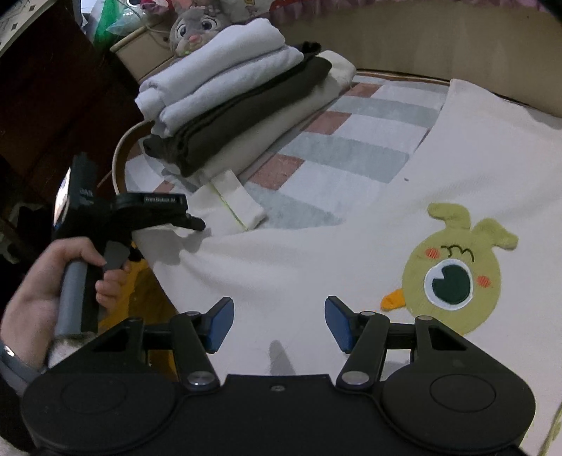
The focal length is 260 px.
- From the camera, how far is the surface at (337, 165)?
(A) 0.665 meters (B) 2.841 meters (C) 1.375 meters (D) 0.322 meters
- (D) 0.322 meters
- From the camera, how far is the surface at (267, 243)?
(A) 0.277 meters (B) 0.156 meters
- (A) 0.277 meters
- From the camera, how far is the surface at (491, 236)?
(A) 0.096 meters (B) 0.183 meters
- (B) 0.183 meters
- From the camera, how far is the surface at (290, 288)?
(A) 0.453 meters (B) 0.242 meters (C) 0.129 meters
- (B) 0.242 meters
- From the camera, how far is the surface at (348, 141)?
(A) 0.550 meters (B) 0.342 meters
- (B) 0.342 meters
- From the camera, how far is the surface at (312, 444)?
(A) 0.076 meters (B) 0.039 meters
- (B) 0.039 meters
